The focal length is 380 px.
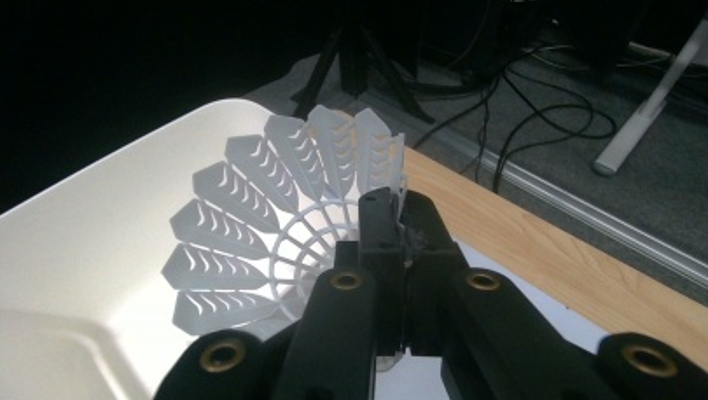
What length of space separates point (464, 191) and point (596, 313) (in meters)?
0.187

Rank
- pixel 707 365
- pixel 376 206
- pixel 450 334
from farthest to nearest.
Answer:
pixel 707 365 → pixel 376 206 → pixel 450 334

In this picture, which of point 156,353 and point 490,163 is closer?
point 156,353

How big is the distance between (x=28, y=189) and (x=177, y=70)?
1.739 ft

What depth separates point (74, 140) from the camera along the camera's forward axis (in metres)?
1.065

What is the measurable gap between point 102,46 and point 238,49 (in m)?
0.413

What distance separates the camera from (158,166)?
1.046 ft

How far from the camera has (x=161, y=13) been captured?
104.5 centimetres

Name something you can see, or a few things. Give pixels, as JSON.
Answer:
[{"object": "held shuttlecock", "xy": [284, 227]}]

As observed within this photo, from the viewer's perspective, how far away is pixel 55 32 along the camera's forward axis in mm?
899

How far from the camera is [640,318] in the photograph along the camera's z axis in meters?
0.358

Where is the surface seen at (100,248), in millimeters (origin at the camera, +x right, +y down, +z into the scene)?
(-213, 41, 317)

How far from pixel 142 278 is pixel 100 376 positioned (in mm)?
87

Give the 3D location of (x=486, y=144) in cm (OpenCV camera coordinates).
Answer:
(48.6, -20.5, 138.9)

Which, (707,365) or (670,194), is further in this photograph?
(670,194)

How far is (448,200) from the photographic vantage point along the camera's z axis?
46.1 centimetres

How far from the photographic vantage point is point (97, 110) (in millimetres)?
1065

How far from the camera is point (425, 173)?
1.604 ft
